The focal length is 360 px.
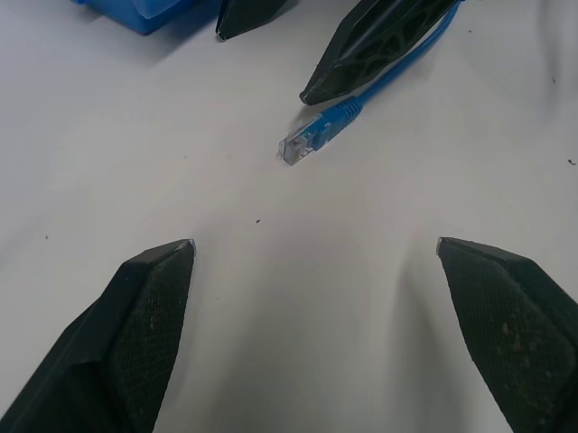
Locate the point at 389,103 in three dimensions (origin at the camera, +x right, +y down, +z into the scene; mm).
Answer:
(44, -51, 157)

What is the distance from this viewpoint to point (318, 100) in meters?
0.138

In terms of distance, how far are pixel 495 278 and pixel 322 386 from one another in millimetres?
56

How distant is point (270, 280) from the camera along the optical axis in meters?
0.115

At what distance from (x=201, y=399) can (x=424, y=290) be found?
7.5 centimetres

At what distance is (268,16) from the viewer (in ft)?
0.582

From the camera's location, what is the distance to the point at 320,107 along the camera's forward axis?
6.02 inches

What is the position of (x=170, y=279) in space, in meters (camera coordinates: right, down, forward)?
(-0.028, 0.014, 0.083)

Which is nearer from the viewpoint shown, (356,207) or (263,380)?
(263,380)

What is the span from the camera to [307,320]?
11.0 cm

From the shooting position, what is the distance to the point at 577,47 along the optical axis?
184 millimetres

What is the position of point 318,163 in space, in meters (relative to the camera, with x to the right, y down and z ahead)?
(0.011, -0.021, 0.139)

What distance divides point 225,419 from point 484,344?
0.221ft

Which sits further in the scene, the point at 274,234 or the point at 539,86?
the point at 539,86

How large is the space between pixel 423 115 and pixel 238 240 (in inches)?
3.85

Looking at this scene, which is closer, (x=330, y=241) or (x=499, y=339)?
(x=499, y=339)

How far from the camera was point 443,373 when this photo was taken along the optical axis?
103 mm

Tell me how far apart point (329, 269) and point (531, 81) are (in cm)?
14.3

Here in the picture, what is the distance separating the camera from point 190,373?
0.099m

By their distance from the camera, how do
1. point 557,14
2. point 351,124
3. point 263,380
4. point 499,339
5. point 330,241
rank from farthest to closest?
point 557,14 > point 351,124 > point 330,241 > point 263,380 > point 499,339

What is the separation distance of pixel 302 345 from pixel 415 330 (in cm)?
3.5

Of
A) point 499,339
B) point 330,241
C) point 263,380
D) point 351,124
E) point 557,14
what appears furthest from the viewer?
point 557,14

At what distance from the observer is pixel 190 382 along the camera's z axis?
0.320 feet
